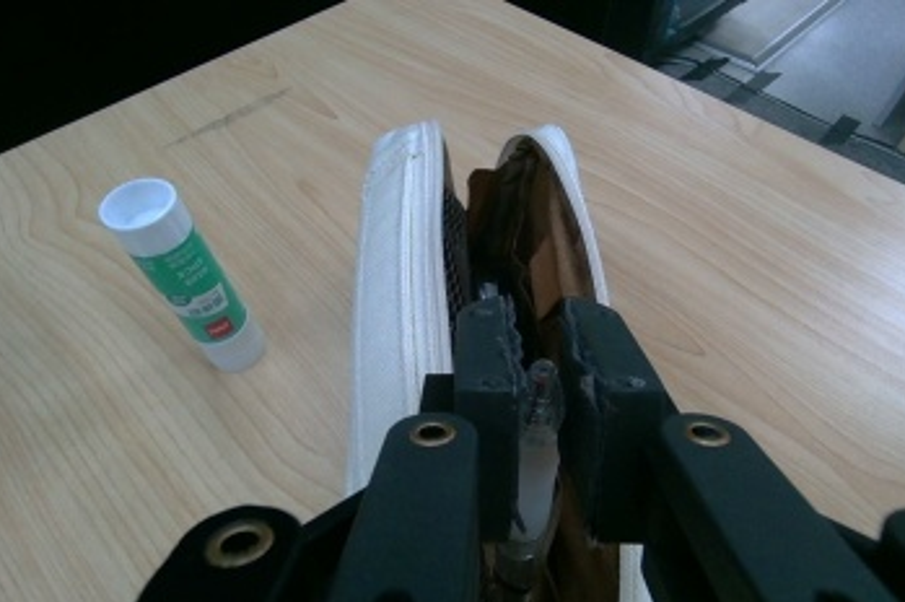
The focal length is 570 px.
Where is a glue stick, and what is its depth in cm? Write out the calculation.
Location: (185, 278)
Edges: (162, 292), (211, 254)
Size in the image = sqrt((211 - 162)**2 + (292 - 254)**2) = 62 px
Actual size ~ 2.3 cm
Distance from the camera = focal length * actual size / size in the image = 570 * 2.3 / 62 = 21.1 cm
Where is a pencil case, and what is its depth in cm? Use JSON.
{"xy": [398, 299], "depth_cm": 14.7}
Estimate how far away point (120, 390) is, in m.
0.26
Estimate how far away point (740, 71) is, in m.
1.51
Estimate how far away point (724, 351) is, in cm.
26.5
